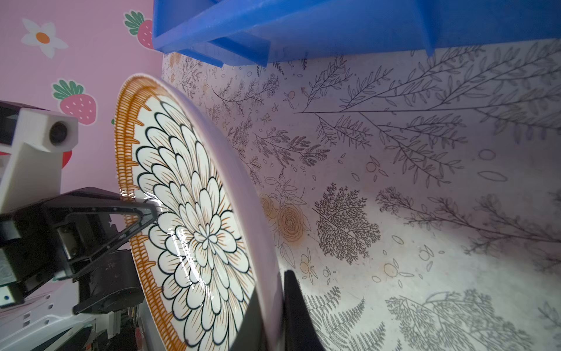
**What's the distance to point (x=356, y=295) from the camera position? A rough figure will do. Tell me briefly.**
I'd say 163 mm.

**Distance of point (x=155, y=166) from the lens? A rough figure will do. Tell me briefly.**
Maybe 173 mm.

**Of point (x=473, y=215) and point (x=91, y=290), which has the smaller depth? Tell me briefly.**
point (x=473, y=215)

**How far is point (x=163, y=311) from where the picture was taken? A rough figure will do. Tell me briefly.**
184 mm, roughly.

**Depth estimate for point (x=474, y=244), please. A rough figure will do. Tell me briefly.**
Its depth is about 115 mm.

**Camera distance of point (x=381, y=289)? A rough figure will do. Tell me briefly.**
It's about 150 mm away.

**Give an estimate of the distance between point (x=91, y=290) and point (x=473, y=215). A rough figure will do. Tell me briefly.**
Approximately 474 mm.

